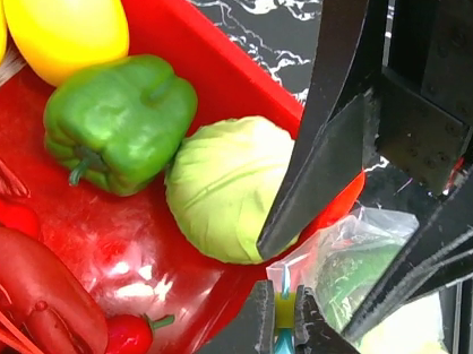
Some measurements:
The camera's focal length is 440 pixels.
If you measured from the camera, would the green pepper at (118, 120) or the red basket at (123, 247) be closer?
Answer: the green pepper
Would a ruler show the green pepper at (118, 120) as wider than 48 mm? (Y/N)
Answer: Y
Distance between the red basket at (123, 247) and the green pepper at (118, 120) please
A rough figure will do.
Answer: ~4 in
